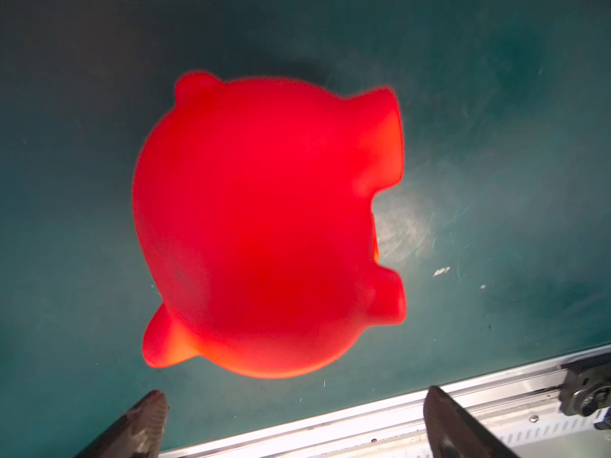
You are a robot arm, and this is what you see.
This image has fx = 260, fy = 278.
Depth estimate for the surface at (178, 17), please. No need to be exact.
Relative to the camera, the surface at (178, 17) sits at a depth of 128 millimetres.
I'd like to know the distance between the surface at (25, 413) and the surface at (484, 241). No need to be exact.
The direct distance between the surface at (25, 413) and the surface at (484, 241) works out to 419 millimetres.
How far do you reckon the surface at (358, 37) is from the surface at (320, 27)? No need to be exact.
The straight-line distance between the surface at (358, 37) and the surface at (320, 27) is 21 millimetres.
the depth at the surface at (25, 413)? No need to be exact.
The camera sees the surface at (25, 413) at a depth of 214 millimetres.
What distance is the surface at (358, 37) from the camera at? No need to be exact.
The distance from the camera to the surface at (358, 37) is 143 millimetres.
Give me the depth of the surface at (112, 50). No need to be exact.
The surface at (112, 50) lies at roughly 129 millimetres from the camera.
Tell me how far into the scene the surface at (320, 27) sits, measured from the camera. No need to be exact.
The estimated depth of the surface at (320, 27) from the camera is 138 millimetres.
